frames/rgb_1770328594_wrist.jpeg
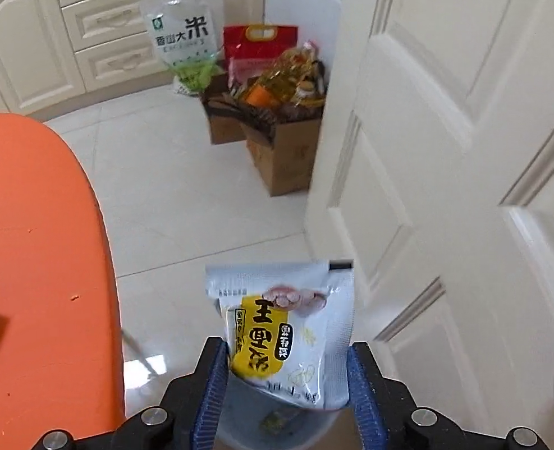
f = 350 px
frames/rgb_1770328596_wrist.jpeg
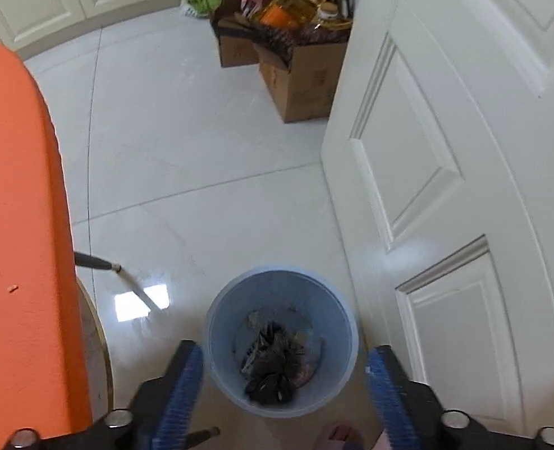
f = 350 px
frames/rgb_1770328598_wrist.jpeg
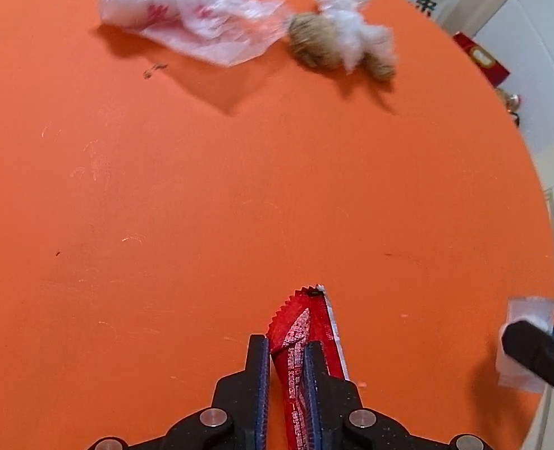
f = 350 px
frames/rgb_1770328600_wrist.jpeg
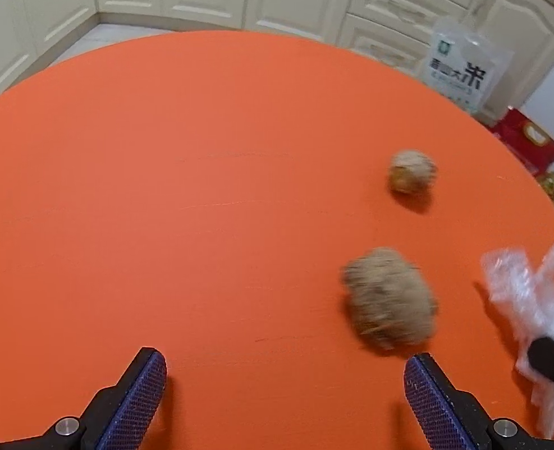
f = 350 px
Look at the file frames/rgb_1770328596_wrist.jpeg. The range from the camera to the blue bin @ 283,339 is 74 cm.
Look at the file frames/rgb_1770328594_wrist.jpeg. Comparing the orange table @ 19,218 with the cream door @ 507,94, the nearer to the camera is the orange table.
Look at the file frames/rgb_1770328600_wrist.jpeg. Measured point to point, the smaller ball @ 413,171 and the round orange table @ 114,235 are 18 cm apart.
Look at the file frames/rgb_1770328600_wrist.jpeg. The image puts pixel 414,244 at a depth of 21 cm.
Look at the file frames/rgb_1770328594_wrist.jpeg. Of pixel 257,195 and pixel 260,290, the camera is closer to pixel 260,290.
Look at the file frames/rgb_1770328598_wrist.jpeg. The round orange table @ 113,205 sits 20 cm from the camera.
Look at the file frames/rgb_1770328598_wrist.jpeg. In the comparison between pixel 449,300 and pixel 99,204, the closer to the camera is pixel 99,204.
